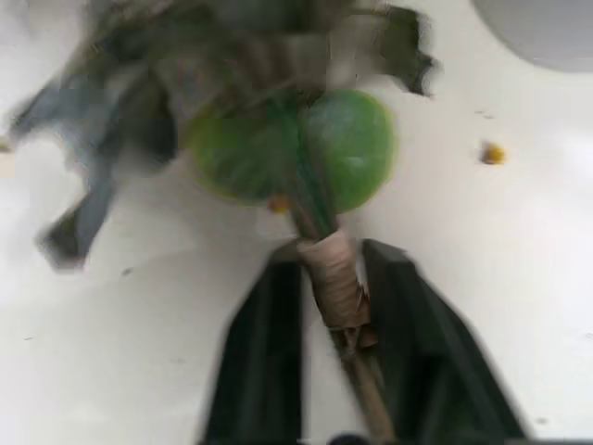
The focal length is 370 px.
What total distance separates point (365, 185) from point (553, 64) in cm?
8.2

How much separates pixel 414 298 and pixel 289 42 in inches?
2.35

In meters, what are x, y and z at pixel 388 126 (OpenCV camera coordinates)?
(0.024, -0.026, 0.096)

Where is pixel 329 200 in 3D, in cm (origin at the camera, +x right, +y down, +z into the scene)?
(0.8, -0.6, 9.0)

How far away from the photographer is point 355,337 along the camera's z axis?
9.2cm

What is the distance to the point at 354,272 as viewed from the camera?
9.2 centimetres

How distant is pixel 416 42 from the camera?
0.089m

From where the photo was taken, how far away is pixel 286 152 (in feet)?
0.289

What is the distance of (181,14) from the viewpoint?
0.244ft

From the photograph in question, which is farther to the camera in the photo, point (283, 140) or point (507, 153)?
point (507, 153)

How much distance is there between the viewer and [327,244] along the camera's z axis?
0.290ft

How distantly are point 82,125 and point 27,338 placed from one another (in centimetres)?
7.5

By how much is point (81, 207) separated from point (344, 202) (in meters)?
0.064

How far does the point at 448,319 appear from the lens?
0.238ft

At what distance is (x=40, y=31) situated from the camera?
0.337 feet

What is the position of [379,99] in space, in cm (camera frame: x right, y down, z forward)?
(2.6, -3.9, 11.4)

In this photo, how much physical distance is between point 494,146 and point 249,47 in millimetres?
88

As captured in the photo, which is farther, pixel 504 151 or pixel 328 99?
pixel 504 151

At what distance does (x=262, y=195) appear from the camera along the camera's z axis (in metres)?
0.092

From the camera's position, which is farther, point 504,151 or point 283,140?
point 504,151
